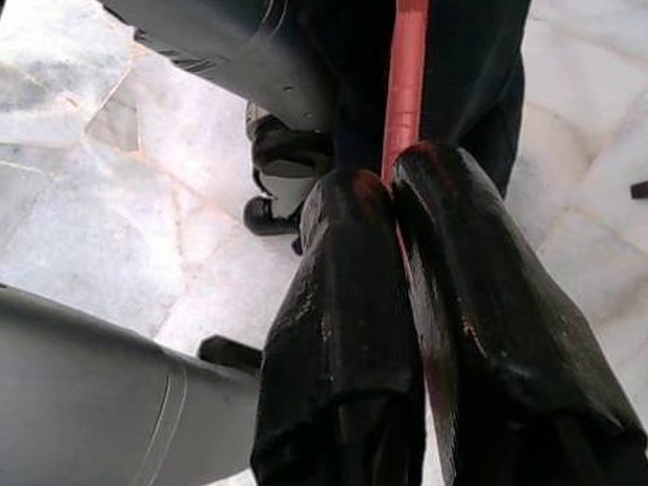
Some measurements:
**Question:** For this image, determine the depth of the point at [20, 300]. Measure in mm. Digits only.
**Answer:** 229

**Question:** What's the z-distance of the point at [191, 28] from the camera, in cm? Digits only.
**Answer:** 30

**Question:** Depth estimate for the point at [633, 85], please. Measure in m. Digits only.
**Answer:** 0.88

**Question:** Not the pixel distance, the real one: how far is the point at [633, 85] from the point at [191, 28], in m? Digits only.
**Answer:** 0.82

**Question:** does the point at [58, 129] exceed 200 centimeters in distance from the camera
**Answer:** No.

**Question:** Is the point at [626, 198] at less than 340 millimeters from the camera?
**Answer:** No.

